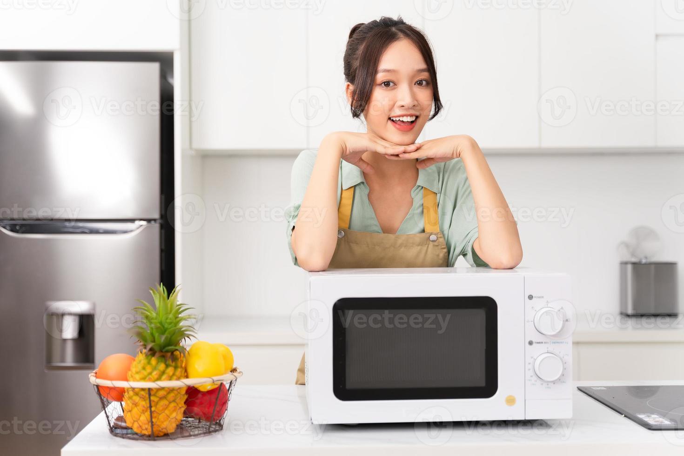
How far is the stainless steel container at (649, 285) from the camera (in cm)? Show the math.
Opposite edges: (619, 288), (678, 288)
Physical span ≈ 21.0 cm
Span in the image = 678 − 619 = 59 px
Focal length ≈ 610 px
Distance from the camera = focal length × physical span / span in the image = 610 × 21.0 / 59 = 217.1 cm
